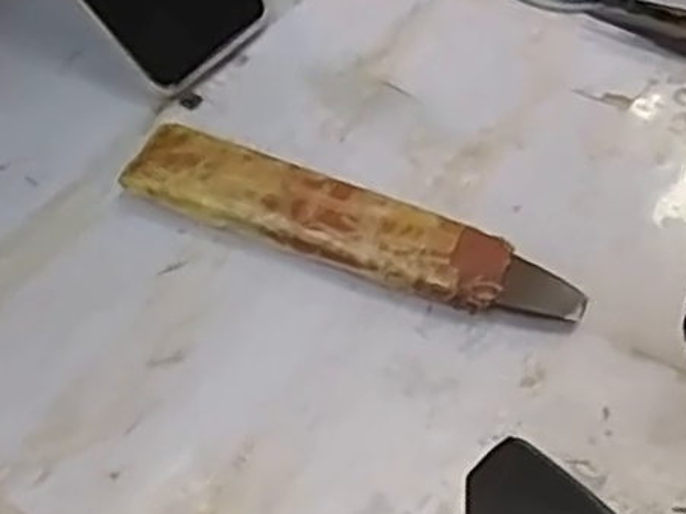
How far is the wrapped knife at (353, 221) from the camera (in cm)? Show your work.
Edge pixels: (135, 153), (586, 310)
True size parallel to the image plane ≈ 19.0 cm
Size in pixels = √((586 - 135)² + (310 - 153)²) = 478 px
Focal length ≈ 940 px
Depth = focal length · true size / size in pixels = 940 · 19.0 / 478 = 37.4 cm
